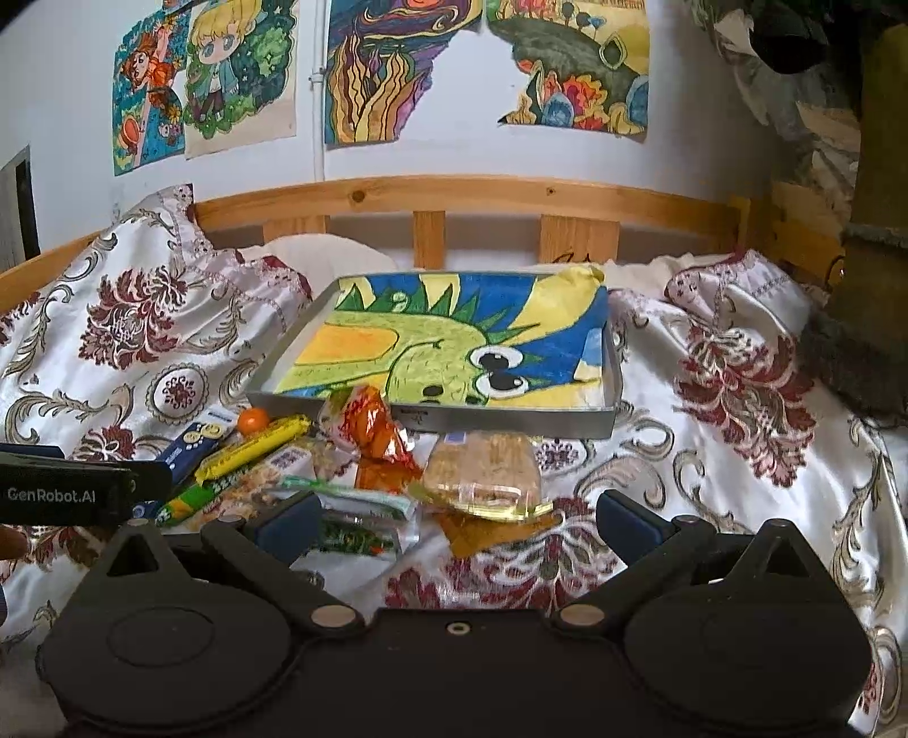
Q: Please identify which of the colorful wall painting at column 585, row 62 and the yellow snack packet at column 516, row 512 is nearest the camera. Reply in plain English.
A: The yellow snack packet, I think.
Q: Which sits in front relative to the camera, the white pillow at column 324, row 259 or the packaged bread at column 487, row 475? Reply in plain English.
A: The packaged bread, I think.
